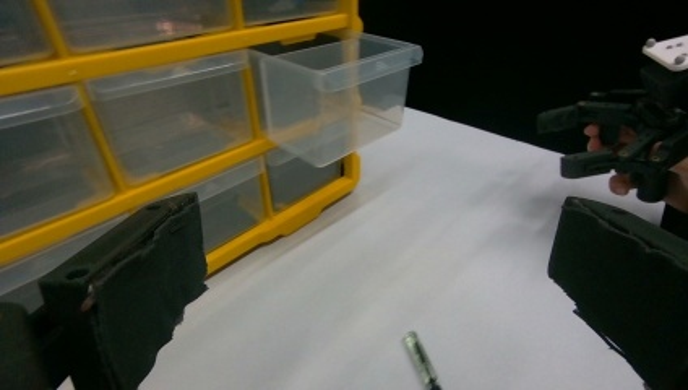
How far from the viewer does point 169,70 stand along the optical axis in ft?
0.805

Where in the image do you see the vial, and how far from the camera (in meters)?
[421,361], 0.270 meters

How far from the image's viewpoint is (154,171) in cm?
27.3

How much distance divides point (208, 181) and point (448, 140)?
420mm

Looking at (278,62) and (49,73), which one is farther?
(278,62)

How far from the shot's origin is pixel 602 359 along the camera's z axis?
0.274 m

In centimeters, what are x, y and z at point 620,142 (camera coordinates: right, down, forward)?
(29.2, -5.6, 36.8)

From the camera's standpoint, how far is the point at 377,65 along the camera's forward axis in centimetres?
27.3

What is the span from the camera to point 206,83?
0.276m

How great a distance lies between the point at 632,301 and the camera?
70 millimetres

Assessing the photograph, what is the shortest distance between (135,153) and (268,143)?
0.378ft

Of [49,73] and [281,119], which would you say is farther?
[281,119]

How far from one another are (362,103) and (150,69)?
0.517 ft

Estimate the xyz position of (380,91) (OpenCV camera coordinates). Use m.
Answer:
(0.031, -0.089, 0.303)

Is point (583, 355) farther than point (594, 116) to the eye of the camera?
No

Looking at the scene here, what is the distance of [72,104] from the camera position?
20.8 centimetres

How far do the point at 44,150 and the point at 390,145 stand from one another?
0.453 meters

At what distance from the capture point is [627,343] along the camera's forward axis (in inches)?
2.83
